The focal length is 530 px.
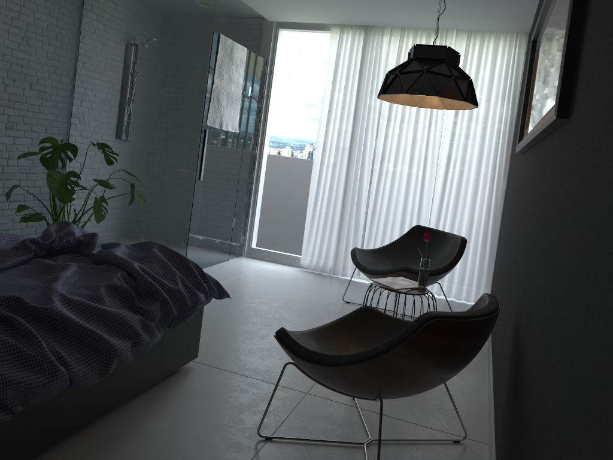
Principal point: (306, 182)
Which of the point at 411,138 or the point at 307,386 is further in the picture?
the point at 411,138

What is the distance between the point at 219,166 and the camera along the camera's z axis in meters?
4.90

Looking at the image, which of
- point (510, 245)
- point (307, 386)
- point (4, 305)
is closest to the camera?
point (4, 305)

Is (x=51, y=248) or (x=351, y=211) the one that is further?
(x=351, y=211)

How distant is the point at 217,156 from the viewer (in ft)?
15.8

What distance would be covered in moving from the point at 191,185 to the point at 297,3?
185 centimetres

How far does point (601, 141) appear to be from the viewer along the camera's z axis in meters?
0.94

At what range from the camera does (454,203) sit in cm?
492

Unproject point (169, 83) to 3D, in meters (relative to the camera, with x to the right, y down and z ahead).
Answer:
(-1.19, -0.86, 4.60)

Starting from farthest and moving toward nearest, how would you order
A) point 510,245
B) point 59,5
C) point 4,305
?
1. point 59,5
2. point 510,245
3. point 4,305

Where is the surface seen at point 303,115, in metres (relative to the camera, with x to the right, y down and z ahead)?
(-0.03, -0.70, 5.53)

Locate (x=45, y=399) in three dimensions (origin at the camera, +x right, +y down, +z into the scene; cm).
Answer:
(-80, 66, 163)

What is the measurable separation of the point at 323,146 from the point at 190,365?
2.95 m

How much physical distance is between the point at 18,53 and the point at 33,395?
141 inches

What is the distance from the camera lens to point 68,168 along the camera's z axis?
4.95 m

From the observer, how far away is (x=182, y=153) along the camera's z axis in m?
4.56

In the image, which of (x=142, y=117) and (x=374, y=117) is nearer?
(x=142, y=117)

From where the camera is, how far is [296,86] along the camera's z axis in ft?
18.2

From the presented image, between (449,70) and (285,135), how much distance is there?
281 centimetres

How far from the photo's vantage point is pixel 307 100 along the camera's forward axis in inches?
217

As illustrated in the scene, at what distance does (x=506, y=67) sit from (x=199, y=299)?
3.65m

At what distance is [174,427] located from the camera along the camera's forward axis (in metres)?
2.13

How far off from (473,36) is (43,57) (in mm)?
3837
